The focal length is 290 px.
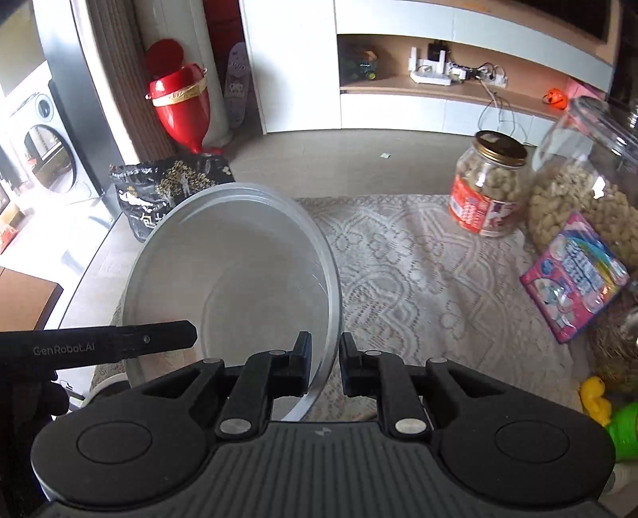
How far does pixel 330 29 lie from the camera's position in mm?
1093

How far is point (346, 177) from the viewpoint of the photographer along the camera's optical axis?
125.7cm

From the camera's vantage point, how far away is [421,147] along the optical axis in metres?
1.41

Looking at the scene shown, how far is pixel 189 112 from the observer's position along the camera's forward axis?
1.11 meters

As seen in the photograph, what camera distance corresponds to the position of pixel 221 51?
4.387 feet

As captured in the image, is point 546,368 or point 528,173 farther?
point 528,173

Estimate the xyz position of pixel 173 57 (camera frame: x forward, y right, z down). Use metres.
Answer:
(1.015, -0.713, -1.004)

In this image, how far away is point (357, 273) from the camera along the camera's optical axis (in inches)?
15.86

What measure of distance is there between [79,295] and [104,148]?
2.592ft

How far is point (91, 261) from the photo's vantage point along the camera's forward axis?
106.7cm

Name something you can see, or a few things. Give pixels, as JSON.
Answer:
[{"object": "clear bowl", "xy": [231, 287]}]

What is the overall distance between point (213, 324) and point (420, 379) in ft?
0.45

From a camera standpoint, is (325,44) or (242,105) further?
(242,105)

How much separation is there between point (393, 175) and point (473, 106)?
0.72 meters

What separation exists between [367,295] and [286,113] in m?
1.45

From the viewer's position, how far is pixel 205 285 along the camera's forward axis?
177 millimetres

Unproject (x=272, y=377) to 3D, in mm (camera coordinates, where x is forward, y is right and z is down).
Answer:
(85, -15, 33)

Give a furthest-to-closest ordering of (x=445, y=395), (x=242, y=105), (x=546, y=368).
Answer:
(x=242, y=105) > (x=546, y=368) > (x=445, y=395)
